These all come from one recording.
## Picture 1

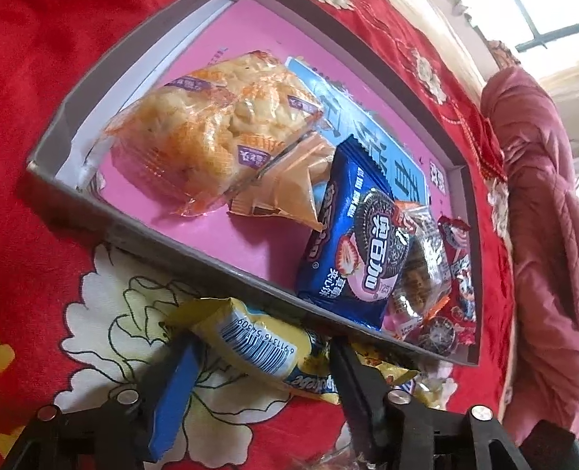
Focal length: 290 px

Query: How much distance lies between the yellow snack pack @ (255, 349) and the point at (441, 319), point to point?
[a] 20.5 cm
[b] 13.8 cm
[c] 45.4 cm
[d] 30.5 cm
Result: b
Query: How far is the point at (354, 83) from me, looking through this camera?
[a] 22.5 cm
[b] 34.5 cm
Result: a
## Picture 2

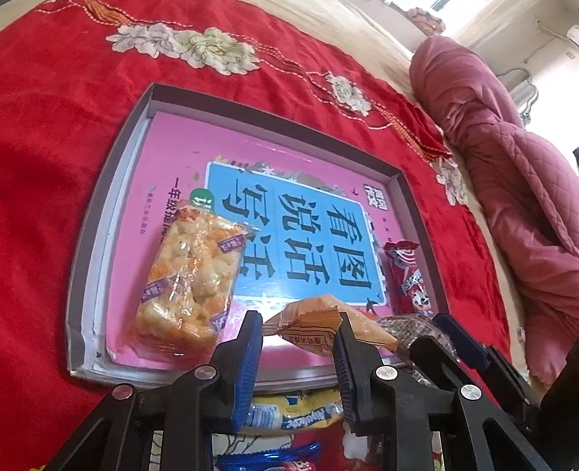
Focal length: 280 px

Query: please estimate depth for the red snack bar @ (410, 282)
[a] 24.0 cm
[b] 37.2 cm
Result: a
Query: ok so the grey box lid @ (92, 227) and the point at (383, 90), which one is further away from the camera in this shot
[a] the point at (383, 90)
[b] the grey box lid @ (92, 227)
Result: a
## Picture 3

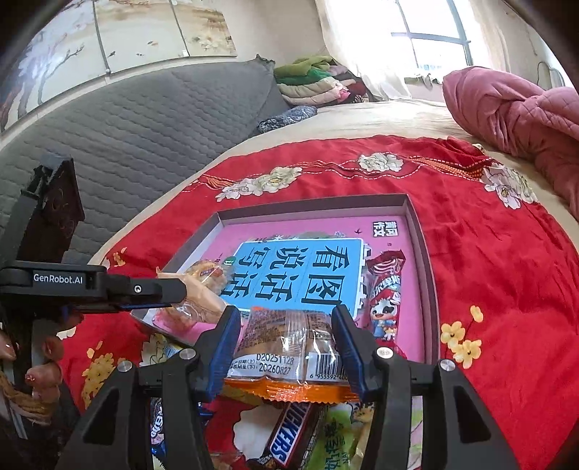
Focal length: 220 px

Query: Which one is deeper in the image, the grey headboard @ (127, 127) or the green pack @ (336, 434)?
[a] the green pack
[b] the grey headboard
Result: b
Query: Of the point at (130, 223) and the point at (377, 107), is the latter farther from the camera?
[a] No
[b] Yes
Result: b
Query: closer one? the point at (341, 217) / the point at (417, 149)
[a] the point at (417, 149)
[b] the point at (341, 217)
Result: b
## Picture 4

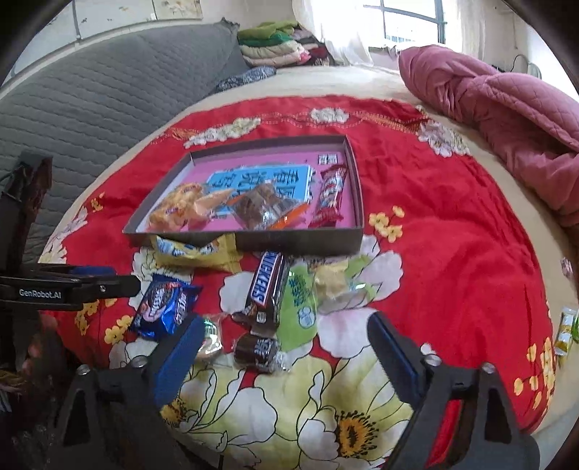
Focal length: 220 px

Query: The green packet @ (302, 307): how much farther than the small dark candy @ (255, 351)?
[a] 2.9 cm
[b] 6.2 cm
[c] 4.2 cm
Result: a
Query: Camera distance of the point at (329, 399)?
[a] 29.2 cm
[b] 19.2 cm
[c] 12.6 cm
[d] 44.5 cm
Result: c
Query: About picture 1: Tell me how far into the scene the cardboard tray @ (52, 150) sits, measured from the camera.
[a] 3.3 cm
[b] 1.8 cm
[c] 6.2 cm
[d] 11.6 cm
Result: c
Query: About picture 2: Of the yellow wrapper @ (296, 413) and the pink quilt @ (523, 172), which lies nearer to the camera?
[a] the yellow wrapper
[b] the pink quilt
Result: a
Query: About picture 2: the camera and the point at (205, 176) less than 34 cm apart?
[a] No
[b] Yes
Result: b
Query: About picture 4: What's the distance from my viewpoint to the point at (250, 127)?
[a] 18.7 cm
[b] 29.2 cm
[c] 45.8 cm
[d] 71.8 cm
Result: c
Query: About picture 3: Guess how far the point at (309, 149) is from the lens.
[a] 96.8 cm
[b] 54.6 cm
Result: b
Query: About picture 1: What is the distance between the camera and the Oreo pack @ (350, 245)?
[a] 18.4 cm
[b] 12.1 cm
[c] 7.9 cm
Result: b
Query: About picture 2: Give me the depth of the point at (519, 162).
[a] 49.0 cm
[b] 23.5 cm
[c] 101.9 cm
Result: a
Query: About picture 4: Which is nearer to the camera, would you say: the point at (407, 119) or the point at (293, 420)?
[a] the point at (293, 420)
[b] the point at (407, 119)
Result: a
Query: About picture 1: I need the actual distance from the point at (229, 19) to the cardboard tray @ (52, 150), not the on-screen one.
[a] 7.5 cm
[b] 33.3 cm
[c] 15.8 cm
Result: c
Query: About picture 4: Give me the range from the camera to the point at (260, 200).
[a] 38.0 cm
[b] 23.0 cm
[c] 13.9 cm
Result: b
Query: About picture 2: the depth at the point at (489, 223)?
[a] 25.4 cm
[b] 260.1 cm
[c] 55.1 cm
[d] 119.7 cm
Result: c
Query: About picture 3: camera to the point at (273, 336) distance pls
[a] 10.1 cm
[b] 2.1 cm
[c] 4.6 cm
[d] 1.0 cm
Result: a
